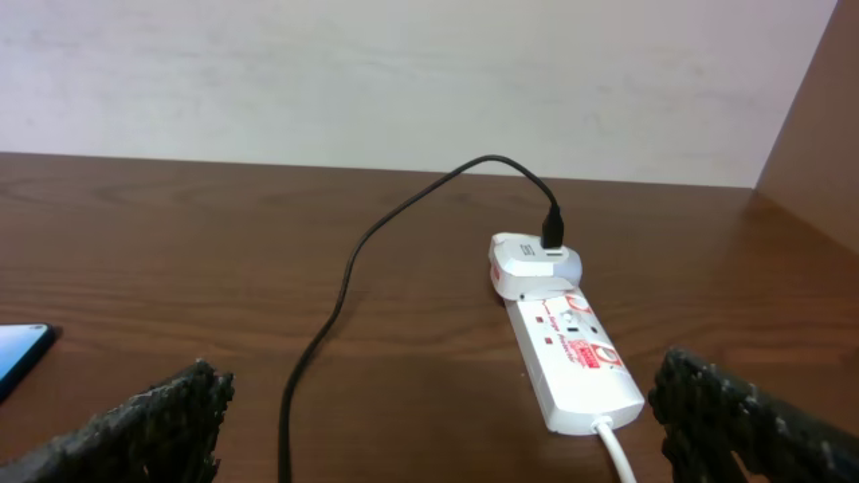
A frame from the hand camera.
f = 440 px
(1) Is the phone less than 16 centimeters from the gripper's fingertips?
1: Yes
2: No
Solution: 2
